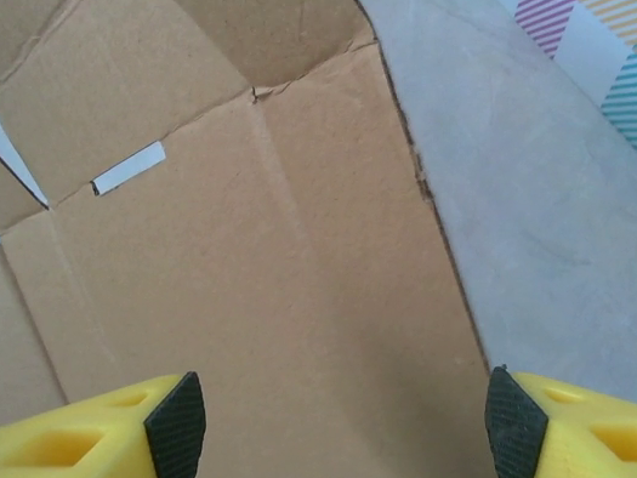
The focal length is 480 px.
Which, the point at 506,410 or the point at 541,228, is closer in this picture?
the point at 506,410

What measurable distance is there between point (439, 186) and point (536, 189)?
9.3 cm

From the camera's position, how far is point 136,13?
5.56 inches

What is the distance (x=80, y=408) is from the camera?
7.9cm

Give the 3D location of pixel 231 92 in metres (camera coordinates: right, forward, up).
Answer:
(-0.025, 0.136, 0.042)

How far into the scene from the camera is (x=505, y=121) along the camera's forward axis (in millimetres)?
498

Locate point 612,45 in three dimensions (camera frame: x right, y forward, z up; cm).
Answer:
(28.8, 44.5, 19.0)

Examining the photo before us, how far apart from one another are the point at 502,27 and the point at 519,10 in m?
0.027

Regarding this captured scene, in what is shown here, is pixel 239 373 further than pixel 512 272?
No

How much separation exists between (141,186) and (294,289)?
72 mm

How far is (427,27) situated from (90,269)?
528 mm

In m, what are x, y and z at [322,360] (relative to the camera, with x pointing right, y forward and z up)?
(0.001, 0.152, -0.038)

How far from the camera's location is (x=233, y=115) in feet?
0.456

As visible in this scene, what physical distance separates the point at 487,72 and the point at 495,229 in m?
0.215

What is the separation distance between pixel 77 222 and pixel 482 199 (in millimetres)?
359

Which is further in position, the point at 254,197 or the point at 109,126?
the point at 109,126

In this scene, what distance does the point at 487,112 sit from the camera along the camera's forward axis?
0.508m

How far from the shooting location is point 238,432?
0.184 m

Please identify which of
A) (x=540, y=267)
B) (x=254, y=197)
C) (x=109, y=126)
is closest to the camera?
(x=254, y=197)

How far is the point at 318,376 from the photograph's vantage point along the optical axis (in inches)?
6.09

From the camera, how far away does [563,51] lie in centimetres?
51.3

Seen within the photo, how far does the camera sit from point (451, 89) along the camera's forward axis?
53.1 centimetres

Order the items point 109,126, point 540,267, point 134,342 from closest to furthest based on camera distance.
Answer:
point 109,126
point 134,342
point 540,267
